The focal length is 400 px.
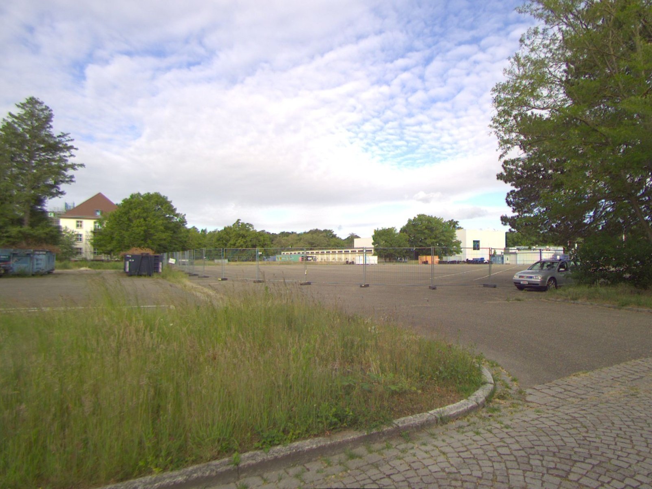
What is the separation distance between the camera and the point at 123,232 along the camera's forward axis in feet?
233

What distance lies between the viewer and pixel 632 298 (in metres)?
12.0

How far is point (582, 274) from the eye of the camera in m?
15.6

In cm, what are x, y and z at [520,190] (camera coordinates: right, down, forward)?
(1118, -300, 2237)

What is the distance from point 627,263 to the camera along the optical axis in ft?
46.3

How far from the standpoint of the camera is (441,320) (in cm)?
950

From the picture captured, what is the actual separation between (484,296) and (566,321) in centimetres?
641

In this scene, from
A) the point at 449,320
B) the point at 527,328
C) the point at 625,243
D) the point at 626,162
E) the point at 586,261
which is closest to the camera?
the point at 527,328

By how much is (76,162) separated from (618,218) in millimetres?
89045

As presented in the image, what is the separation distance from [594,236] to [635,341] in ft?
33.2

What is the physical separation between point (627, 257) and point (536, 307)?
582cm

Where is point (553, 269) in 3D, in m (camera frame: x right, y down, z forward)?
(10.65, 1.13, 17.99)

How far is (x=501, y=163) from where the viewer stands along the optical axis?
23.2m

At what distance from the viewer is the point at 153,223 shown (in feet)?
261

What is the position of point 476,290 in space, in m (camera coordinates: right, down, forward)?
(6.59, 1.94, 17.13)

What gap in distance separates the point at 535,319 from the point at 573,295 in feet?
19.5

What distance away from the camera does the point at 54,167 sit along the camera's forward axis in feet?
247

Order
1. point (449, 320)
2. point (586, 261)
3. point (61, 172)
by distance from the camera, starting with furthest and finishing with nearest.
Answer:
point (61, 172), point (586, 261), point (449, 320)

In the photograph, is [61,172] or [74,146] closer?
[61,172]

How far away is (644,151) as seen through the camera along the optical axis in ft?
36.5

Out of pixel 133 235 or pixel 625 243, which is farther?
pixel 133 235

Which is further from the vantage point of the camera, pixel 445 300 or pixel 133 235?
pixel 133 235

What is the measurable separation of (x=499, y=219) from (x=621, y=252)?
28.6 ft
